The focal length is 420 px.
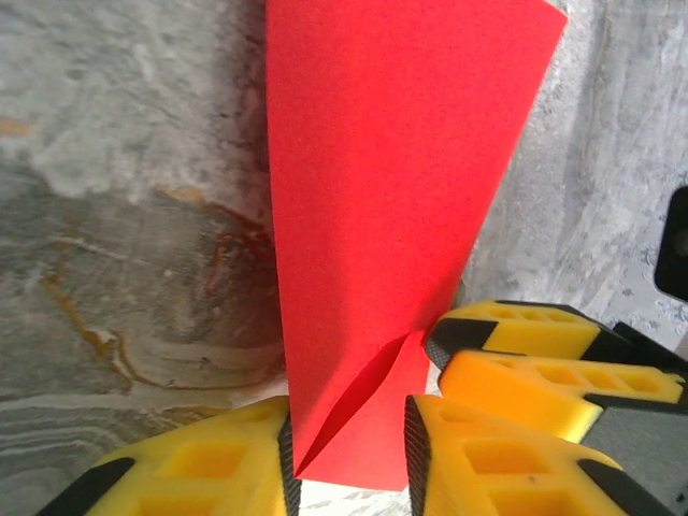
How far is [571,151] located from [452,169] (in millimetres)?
120

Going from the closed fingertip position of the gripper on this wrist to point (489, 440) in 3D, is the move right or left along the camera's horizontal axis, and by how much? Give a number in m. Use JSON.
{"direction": "right", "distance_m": 0.022}

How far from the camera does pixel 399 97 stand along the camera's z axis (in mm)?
86

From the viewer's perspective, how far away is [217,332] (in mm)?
81

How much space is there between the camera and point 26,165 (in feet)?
0.161

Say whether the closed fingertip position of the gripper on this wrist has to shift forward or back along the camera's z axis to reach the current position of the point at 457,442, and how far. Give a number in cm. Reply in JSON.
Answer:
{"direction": "back", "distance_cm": 2.4}

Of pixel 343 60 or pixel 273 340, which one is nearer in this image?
pixel 343 60

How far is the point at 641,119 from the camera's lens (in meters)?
0.286

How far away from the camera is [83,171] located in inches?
2.11

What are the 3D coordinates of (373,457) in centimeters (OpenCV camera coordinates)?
(0.8, 7.0, 14.7)

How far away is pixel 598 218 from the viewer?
30.9 cm

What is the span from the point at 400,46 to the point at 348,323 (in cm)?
6.2

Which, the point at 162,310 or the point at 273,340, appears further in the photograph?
the point at 273,340

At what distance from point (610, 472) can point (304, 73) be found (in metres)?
0.077

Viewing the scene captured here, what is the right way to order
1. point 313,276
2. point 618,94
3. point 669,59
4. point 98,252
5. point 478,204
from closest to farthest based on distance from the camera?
point 98,252
point 313,276
point 478,204
point 618,94
point 669,59

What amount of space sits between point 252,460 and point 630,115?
0.973 feet

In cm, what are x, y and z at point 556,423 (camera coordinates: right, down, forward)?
(5.3, 4.2, 10.7)

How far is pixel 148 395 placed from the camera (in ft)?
0.245

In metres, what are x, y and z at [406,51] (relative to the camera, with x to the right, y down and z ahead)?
(0.011, -0.041, 0.083)

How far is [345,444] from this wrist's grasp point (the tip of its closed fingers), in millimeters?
44

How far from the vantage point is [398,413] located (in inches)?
5.93

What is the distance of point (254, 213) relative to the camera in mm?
76

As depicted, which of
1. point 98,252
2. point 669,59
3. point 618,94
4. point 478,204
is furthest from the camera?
point 669,59

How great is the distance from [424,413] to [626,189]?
1.154 feet

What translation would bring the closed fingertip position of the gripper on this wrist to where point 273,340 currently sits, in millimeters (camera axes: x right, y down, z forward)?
(-18, -17, 1)

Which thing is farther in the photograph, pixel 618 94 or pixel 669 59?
pixel 669 59
